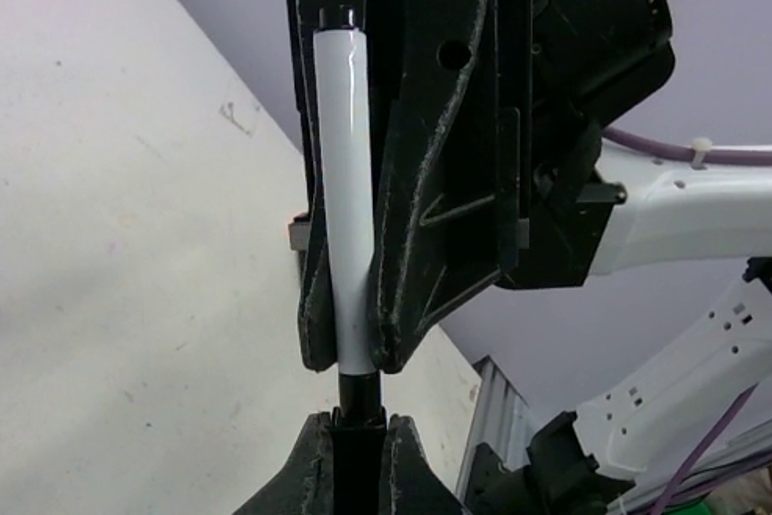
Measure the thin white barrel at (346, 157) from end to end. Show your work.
Real size ≈ 6.4 cm
Edges: (338, 29), (361, 374)
Apparent size = √((361 - 338)² + (374 - 29)²) = 346 px
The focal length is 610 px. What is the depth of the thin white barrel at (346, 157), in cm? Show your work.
Distance = focal length × real size / apparent size = 610 × 6.4 / 346 = 11.3 cm
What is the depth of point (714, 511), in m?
0.985
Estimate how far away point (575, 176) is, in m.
0.272
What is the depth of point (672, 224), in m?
0.308
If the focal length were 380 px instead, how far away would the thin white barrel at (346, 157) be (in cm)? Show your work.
Distance = focal length × real size / apparent size = 380 × 6.4 / 346 = 7.0 cm
